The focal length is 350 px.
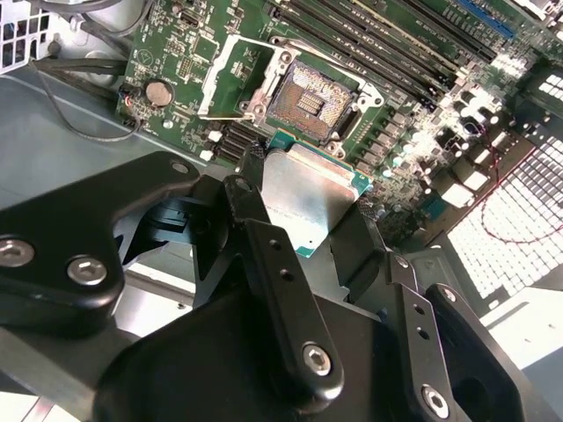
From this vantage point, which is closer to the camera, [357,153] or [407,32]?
[407,32]

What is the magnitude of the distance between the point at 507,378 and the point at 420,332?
0.98 inches

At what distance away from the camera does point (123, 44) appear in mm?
278

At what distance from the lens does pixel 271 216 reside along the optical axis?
0.153 metres

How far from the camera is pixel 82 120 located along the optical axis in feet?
0.907

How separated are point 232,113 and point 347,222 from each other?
182 mm

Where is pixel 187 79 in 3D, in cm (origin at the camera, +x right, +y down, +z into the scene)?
(-7.4, -10.4, 27.9)

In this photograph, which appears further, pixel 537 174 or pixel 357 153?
pixel 357 153

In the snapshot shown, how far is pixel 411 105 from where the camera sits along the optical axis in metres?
0.285

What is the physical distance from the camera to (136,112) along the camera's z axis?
295mm

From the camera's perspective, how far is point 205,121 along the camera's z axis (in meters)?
0.299

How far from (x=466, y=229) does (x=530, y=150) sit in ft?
0.256

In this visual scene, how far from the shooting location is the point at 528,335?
499mm

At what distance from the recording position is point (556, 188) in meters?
0.239

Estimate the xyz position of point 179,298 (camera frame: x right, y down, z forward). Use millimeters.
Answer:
(-60, 53, 206)

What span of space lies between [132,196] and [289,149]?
68mm

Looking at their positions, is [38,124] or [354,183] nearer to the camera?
[354,183]
